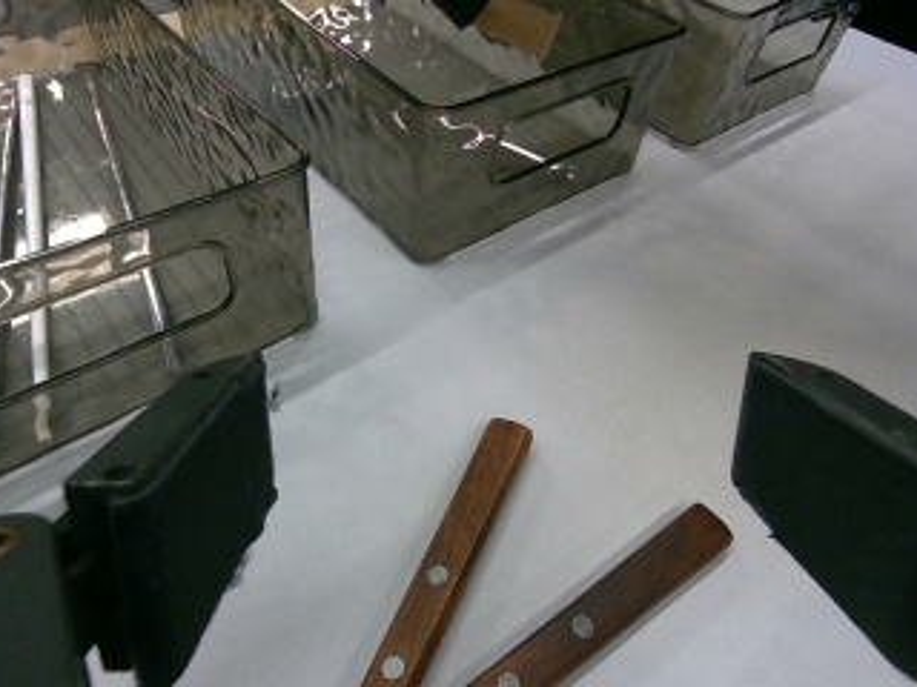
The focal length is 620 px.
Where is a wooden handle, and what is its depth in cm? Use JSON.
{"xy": [437, 588], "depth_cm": 17.8}
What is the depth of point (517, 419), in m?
0.230
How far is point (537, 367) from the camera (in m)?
0.247
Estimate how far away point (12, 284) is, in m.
0.158
